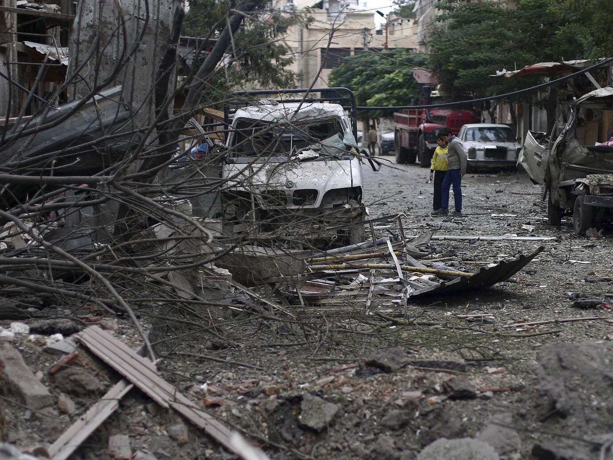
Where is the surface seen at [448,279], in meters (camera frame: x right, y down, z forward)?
(1.36, 0.47, 9.04)

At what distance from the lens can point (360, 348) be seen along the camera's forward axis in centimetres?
674

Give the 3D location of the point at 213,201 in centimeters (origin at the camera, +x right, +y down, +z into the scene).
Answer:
(-70, -21, 740)

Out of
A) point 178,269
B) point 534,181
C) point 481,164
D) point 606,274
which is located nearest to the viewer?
point 178,269

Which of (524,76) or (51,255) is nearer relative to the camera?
(51,255)

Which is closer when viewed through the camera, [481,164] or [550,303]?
[550,303]

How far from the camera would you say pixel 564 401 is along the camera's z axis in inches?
189

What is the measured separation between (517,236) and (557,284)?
3999mm

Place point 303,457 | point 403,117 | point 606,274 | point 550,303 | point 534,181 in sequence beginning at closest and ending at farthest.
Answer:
point 303,457 < point 550,303 < point 606,274 < point 534,181 < point 403,117

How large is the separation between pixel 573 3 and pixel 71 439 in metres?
19.2

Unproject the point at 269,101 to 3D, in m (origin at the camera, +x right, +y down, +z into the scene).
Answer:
(-0.35, -1.23, 9.33)

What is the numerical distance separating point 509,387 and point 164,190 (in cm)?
277

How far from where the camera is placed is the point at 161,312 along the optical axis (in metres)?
6.90

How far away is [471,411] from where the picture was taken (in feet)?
16.7

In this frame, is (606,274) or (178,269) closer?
(178,269)

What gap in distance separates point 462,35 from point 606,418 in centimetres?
3044

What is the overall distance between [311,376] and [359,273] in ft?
11.0

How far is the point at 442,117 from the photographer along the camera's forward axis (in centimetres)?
3866

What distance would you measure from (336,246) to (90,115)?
394 centimetres

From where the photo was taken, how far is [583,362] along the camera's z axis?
203 inches

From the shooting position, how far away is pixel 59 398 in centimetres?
520

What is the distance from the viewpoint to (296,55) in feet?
26.8

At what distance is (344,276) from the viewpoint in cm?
926
